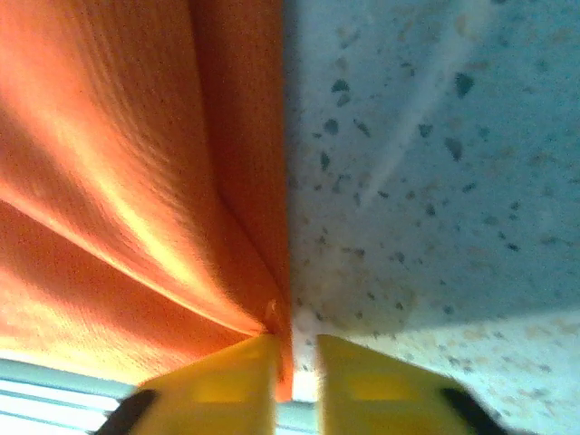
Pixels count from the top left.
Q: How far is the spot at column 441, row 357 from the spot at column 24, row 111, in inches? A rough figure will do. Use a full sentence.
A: The real-world distance between the spot at column 441, row 357 and the spot at column 24, row 111 is approximately 4 inches.
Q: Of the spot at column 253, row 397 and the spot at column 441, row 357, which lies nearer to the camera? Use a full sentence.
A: For the spot at column 253, row 397 versus the spot at column 441, row 357, closer to the camera is the spot at column 253, row 397.
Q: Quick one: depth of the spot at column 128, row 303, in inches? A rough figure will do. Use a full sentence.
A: The picture puts the spot at column 128, row 303 at a depth of 4 inches.
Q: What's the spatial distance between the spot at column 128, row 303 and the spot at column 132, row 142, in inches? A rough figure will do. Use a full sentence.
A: The distance from the spot at column 128, row 303 to the spot at column 132, row 142 is 2 inches.
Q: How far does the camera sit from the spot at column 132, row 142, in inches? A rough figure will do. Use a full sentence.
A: The distance from the camera to the spot at column 132, row 142 comes out to 2 inches.
